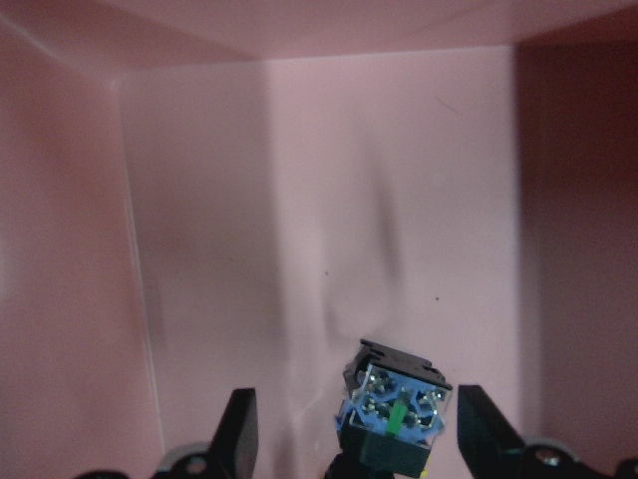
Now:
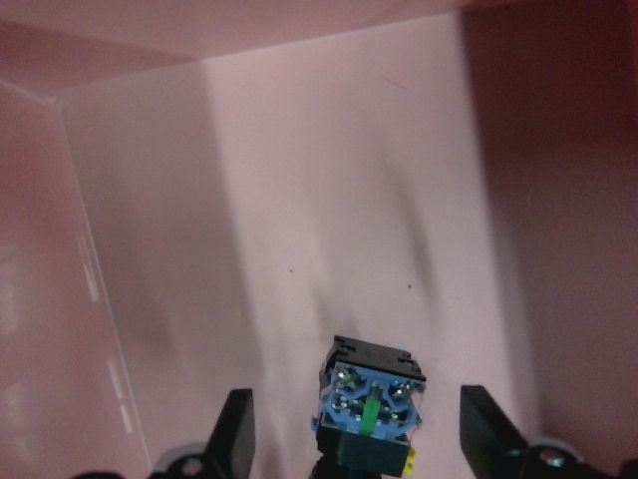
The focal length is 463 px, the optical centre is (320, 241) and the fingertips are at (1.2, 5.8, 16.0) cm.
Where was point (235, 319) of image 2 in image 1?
[267, 315]
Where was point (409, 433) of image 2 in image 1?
[430, 438]
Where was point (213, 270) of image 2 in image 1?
[250, 266]
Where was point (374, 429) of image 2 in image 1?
[398, 432]
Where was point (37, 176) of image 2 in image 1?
[91, 155]
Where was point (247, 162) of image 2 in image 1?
[297, 165]
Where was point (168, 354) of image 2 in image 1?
[197, 343]
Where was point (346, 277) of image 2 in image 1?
[378, 285]
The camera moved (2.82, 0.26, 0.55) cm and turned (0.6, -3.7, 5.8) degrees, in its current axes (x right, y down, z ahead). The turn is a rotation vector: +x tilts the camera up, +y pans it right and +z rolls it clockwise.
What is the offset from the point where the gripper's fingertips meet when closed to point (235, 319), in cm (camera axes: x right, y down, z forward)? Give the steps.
Match in image 1: (267, 315)
Lens distortion: small
Corrected for the turn = (267, 315) rotated by (-0.6, 3.7, -5.8) degrees = (305, 323)
Disparity in x = 305 - 235 = 70 px
Pixels from centre = 305 - 320 = -15 px
Depth = (focal length * move right - pixels from centre * move ahead) / disparity = (463 * 2.82 - (-15) * 0.55) / 70 = (1305.66 - (-8.25)) / 70 = 1313.91 / 70 = 18.8 cm
Right of the camera = (x - centre x) * depth / focal length = (235 - 320) * 18.8 / 463 = -3.5 cm
Down from the camera = (y - centre y) * depth / focal length = (319 - 241) * 18.8 / 463 = 3.2 cm
From the fingertips = (right, down, depth) - fingertips = (-3.5, 3.2, 18.8) - (1.2, 5.8, 16.0) = (-4.7, -2.6, 2.8) cm
Between the fingers? no
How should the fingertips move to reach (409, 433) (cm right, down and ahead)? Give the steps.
Match in image 1: (430, 438)
Lens distortion: small
Corrected for the turn = (430, 438) rotated by (-0.6, 3.7, -5.8) degrees = (483, 434)
Disparity in x = 483 - 409 = 74 px
Pixels from centre = 483 - 320 = 163 px
Depth = (focal length * move right - pixels from centre * move ahead) / disparity = (463 * 2.82 - 163 * 0.55) / 74 = (1305.66 - 89.65) / 74 = 1216.01 / 74 = 16.4 cm
Right of the camera = (x - centre x) * depth / focal length = (409 - 320) * 16.4 / 463 = 3.2 cm
Down from the camera = (y - centre y) * depth / focal length = (433 - 241) * 16.4 / 463 = 6.8 cm
From the fingertips = (right, down, depth) - fingertips = (3.2, 6.8, 16.4) - (1.2, 5.8, 16.0) = (2.0, 1.0, 0.4) cm
Between the fingers? maybe
